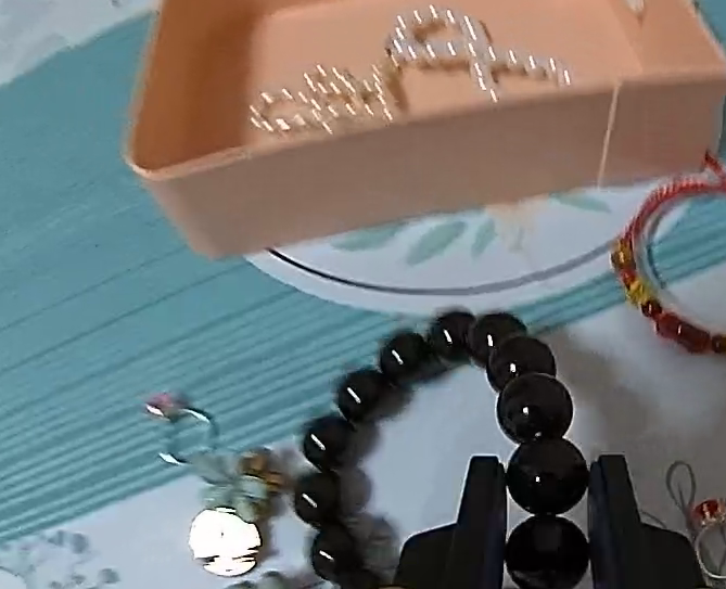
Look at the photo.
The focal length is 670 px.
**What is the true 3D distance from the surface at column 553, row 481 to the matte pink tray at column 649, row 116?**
11.5 centimetres.

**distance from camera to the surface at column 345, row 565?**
15.7 centimetres.

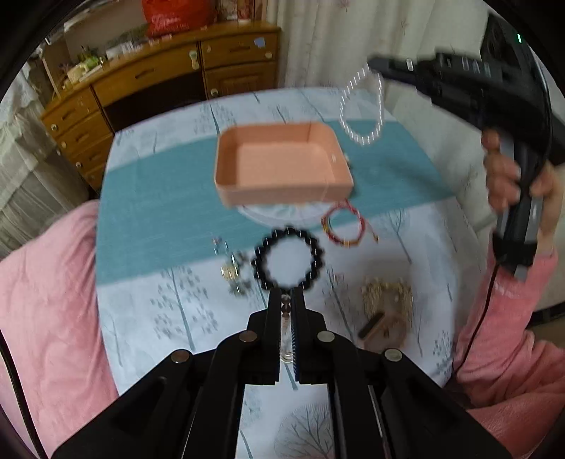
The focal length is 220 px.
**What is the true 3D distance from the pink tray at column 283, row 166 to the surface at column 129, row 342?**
34.2 centimetres.

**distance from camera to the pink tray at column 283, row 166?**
32.8 centimetres.

